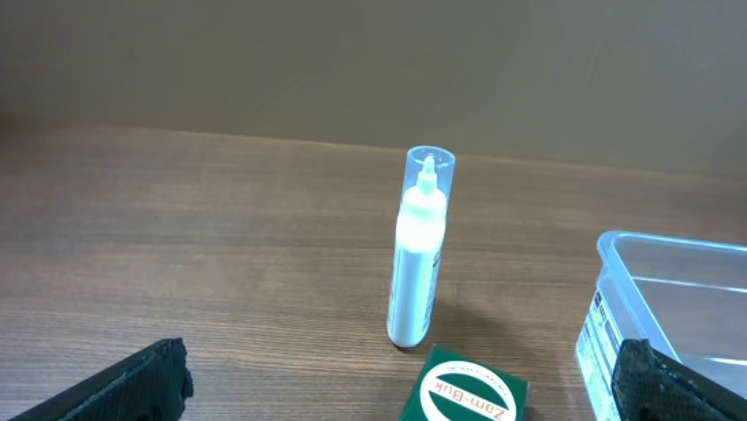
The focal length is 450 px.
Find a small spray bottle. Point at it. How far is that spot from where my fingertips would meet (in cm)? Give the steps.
Where the fingertips would meet: at (399, 362), depth ~ 9.5 cm
Small spray bottle: at (428, 175), depth ~ 27.1 cm
Forward = object depth - fingertip depth = 27.1 - 9.5 = 17.6 cm
Right of the fingertips ~ 1.6 cm
Down from the fingertips ~ -5.2 cm
Total distance = sqrt(forward**2 + right**2 + down**2) = sqrt(17.6**2 + 1.6**2 + (-5.2)**2) = 18.4 cm
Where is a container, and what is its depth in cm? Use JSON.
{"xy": [732, 305], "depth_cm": 31.1}
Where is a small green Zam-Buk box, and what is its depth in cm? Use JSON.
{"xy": [464, 406], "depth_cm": 25.4}
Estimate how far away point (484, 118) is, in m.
0.615
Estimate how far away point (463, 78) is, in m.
0.585
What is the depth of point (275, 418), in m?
0.263
